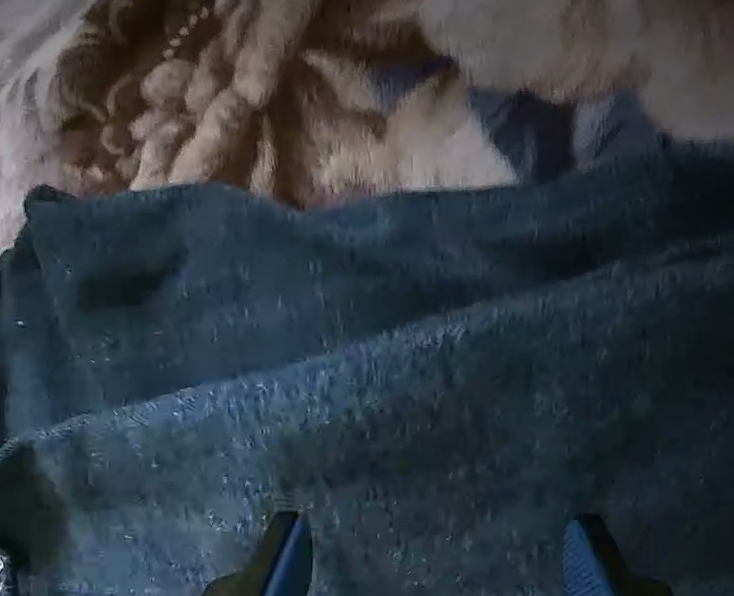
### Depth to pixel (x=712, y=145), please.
~14.1 cm

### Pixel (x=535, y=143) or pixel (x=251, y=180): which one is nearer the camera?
pixel (x=535, y=143)

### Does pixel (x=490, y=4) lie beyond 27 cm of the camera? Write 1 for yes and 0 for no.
0

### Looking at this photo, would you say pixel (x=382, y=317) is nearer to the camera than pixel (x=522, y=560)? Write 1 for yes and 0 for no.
0

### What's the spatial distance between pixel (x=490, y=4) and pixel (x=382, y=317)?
~10.7 cm

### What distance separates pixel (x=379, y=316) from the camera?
~15.5 cm

